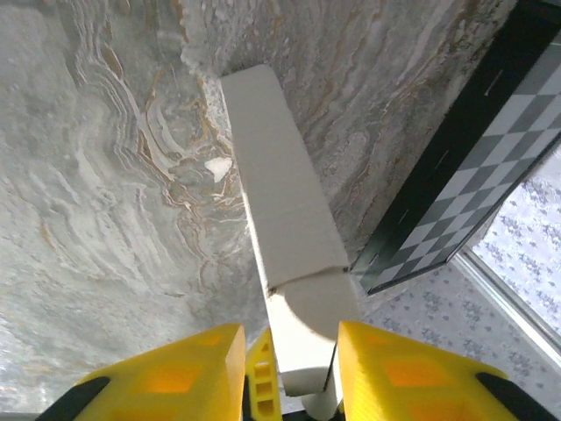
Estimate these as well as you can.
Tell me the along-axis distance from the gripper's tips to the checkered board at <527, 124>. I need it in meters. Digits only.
0.266
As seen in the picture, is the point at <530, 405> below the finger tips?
yes
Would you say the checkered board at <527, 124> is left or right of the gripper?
right
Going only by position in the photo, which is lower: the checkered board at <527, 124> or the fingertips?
the fingertips
